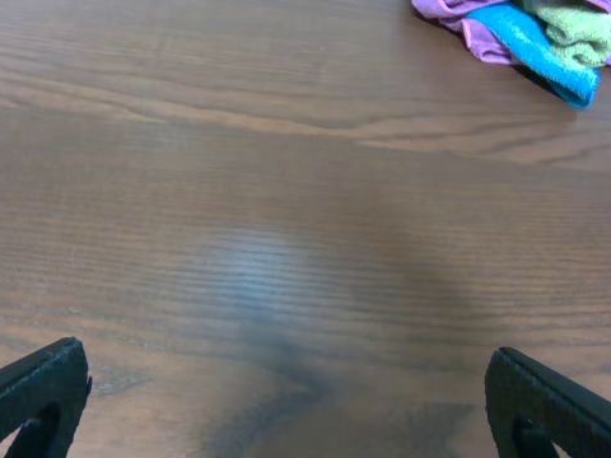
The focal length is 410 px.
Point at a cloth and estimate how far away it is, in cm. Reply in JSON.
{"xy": [514, 27], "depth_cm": 37.1}
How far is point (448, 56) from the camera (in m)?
0.392
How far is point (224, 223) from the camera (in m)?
0.254
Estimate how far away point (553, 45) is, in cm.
36.0
